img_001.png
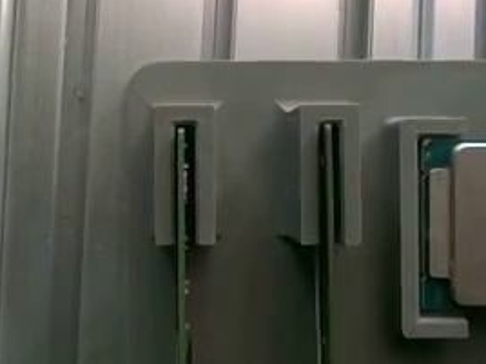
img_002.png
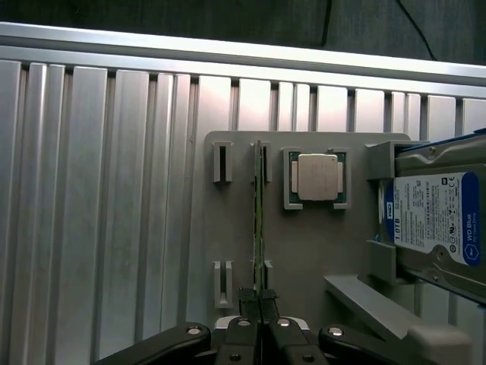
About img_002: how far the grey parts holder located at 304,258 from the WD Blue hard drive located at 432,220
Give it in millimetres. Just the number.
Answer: 117
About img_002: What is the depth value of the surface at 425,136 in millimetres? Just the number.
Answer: 312
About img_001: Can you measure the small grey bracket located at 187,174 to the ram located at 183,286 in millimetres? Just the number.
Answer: 28
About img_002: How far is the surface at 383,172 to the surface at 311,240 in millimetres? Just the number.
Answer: 92
